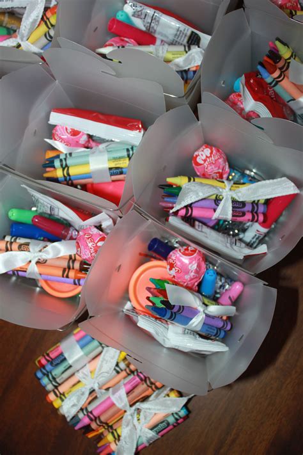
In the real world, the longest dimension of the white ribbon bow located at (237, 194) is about 11cm.
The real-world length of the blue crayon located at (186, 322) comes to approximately 8cm.
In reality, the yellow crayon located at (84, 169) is 1cm wide.
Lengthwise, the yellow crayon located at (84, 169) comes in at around 8cm.
